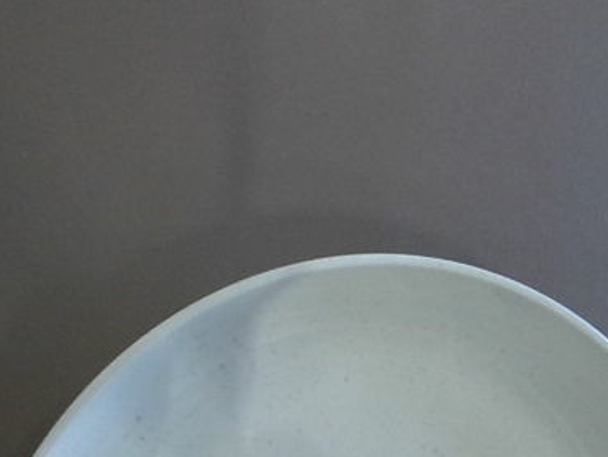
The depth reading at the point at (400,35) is 23 centimetres.
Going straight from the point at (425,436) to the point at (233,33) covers 13 centimetres.
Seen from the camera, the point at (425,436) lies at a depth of 21 centimetres.
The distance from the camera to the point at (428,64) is 23 centimetres.
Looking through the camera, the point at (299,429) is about 21 centimetres away.
